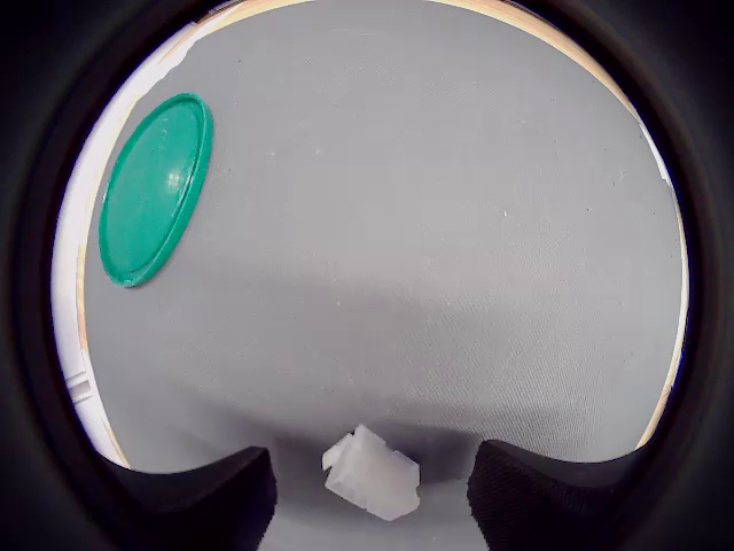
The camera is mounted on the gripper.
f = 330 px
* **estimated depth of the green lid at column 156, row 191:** 8.6 centimeters
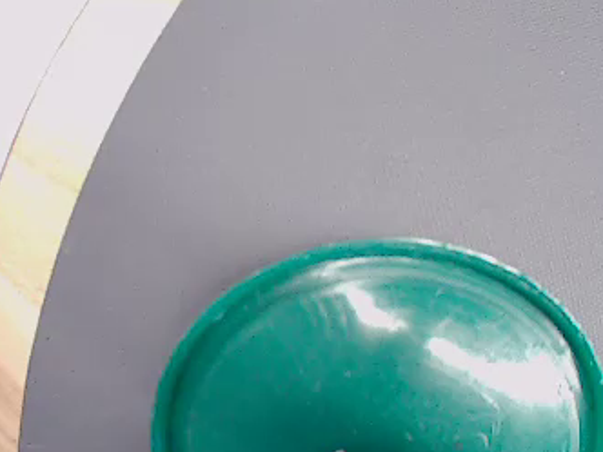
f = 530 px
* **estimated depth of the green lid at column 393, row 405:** 8.1 centimeters
